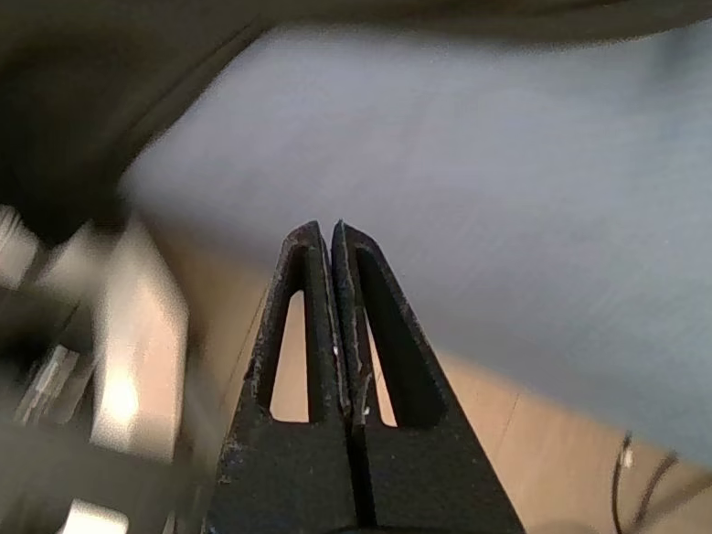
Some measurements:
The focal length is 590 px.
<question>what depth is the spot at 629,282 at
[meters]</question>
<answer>0.317 m</answer>
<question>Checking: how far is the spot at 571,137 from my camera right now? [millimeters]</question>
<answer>294 mm</answer>
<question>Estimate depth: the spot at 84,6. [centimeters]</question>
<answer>26.2 cm</answer>
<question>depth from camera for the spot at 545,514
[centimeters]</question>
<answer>91.1 cm</answer>
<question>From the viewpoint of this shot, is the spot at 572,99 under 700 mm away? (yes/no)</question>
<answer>yes</answer>
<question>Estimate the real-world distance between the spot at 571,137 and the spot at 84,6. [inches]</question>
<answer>9.5 in</answer>
